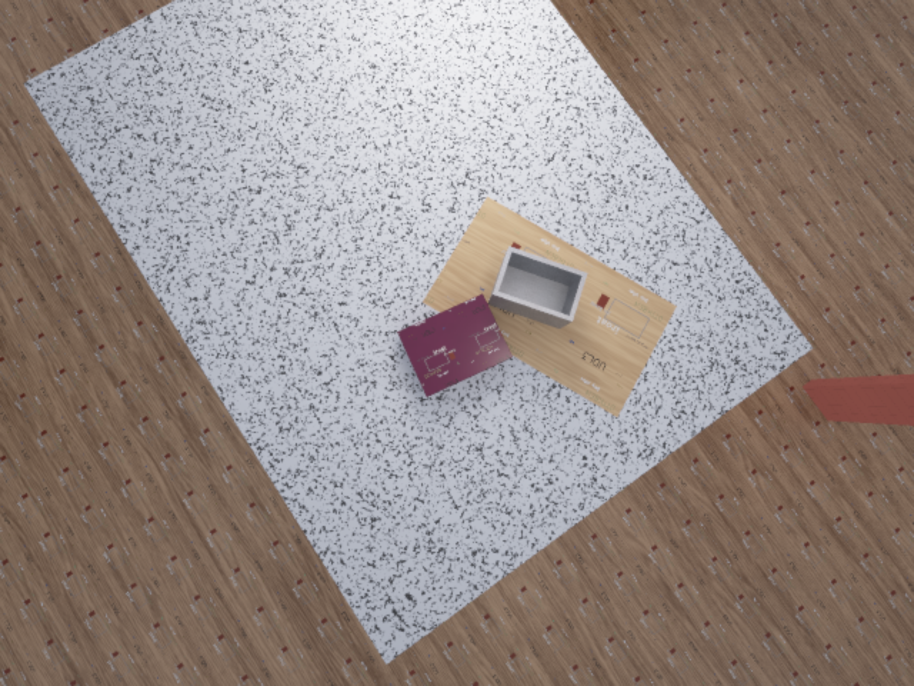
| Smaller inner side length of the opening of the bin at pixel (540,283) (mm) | 77 |
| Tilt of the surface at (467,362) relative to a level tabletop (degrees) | 0 |
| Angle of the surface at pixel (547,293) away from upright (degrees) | 90 |
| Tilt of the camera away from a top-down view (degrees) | 7 |
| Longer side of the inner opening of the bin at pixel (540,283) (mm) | 133 |
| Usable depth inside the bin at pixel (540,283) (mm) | 79 |
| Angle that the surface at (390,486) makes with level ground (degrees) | 0 |
